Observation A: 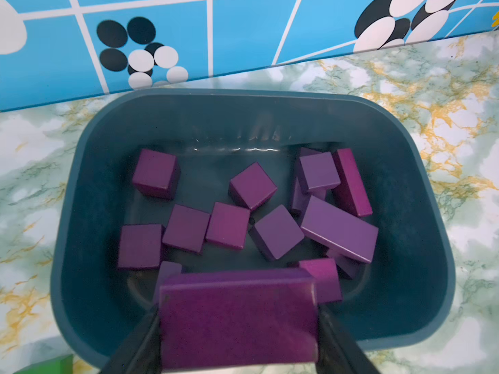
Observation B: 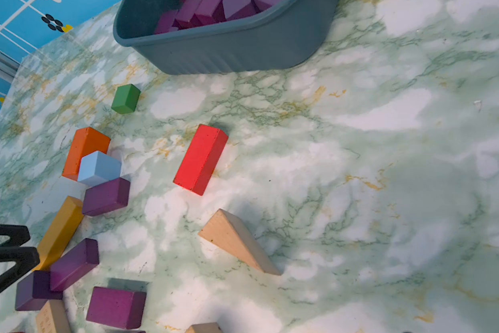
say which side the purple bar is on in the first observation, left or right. right
